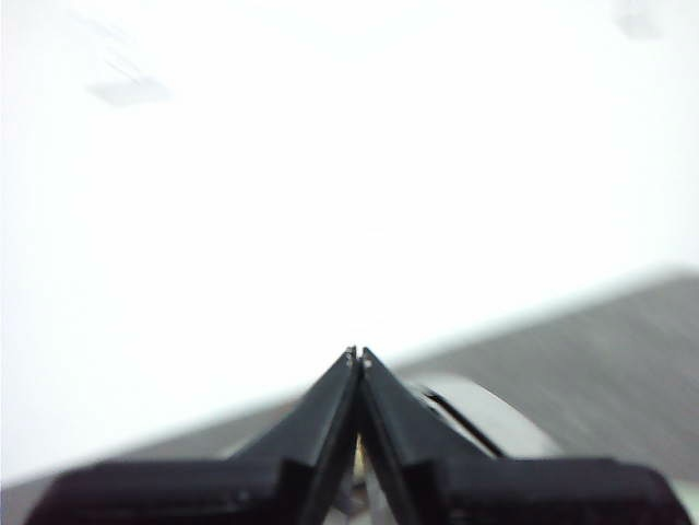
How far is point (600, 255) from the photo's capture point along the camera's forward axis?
3.295 ft

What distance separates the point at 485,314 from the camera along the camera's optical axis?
3.111 ft

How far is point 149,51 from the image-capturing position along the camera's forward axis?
2.171ft

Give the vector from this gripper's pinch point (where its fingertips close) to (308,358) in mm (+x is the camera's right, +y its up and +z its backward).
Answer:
(-84, -136, -719)

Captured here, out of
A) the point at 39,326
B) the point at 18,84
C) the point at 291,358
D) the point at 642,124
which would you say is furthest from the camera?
the point at 642,124

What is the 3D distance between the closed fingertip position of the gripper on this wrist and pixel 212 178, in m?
0.65

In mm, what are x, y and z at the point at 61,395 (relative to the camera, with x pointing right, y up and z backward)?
(-426, -190, -719)

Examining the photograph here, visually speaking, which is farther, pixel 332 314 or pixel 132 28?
pixel 332 314

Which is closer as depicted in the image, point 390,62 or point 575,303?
point 390,62

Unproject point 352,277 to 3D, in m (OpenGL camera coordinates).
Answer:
(-0.009, -0.024, -0.842)

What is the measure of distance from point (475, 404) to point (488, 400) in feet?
0.04

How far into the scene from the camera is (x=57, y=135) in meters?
0.65

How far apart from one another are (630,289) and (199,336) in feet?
2.76

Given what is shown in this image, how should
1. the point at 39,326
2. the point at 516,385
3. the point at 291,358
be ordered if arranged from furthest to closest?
1. the point at 291,358
2. the point at 516,385
3. the point at 39,326

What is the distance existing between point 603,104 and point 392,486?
1007 mm

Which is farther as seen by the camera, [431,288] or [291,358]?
[431,288]

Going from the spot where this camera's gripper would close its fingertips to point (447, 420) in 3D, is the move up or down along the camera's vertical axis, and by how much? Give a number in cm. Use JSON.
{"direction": "down", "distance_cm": 9.9}

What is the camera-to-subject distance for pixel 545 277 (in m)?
0.97

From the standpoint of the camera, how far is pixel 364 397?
106 millimetres

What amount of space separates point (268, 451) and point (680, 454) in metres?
0.66

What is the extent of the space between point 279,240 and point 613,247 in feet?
2.24

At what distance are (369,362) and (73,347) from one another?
0.72m

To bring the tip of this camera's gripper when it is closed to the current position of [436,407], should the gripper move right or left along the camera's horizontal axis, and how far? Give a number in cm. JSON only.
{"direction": "right", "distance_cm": 6.6}

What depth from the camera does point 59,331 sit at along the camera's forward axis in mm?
697

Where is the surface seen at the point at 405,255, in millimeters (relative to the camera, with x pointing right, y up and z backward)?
(84, 14, -865)

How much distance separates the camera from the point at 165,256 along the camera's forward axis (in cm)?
72.9

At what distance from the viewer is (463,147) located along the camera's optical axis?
0.85 m
